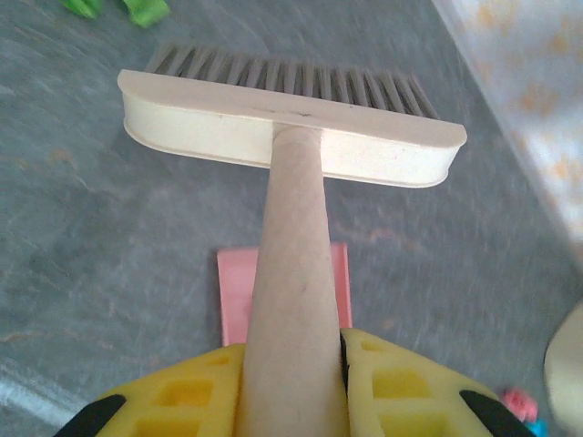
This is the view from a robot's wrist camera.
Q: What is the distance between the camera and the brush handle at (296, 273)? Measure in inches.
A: roughly 3.5 inches
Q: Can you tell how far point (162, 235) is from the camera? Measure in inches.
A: roughly 11.9 inches
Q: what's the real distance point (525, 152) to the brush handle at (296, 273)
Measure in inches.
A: roughly 24.4 inches
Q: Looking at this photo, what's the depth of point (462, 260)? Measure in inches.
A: roughly 19.7 inches
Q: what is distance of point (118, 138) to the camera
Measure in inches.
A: roughly 11.1 inches
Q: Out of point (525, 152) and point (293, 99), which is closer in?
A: point (293, 99)
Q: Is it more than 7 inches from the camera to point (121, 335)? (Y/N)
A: Y
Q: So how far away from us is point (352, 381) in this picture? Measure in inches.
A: roughly 2.7 inches
